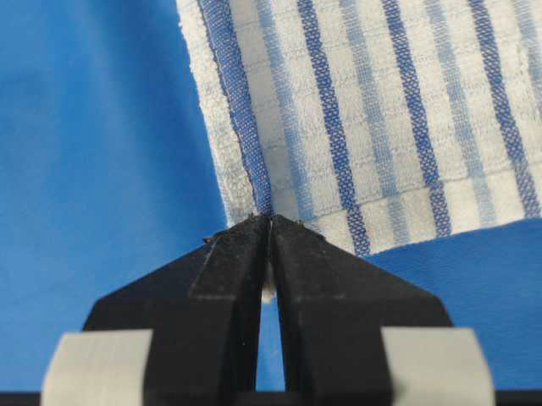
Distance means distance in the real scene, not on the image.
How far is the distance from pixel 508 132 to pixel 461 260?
0.045 m

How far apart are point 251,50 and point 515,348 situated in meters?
0.129

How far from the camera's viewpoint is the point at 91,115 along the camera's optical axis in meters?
0.198

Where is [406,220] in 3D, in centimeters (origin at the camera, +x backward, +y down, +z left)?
(-18.1, 0.3, -4.6)

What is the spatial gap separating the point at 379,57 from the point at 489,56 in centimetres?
3.5

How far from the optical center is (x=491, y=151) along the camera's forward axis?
0.179 meters

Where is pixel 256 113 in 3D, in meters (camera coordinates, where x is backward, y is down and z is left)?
(-0.182, -0.032, 0.004)

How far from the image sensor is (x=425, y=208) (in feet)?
0.594

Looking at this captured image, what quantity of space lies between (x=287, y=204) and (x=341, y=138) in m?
0.028

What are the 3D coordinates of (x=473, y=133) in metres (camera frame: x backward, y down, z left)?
(-0.180, -0.025, -0.067)

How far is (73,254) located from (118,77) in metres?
0.067

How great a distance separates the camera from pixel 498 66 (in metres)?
0.179

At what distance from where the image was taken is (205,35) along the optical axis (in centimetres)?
17.7

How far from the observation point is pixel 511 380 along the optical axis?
0.178 meters

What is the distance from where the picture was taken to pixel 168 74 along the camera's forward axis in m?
0.190

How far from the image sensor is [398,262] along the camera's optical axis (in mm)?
189

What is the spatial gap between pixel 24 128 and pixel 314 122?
0.356 feet

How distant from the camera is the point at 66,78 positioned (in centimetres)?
19.9
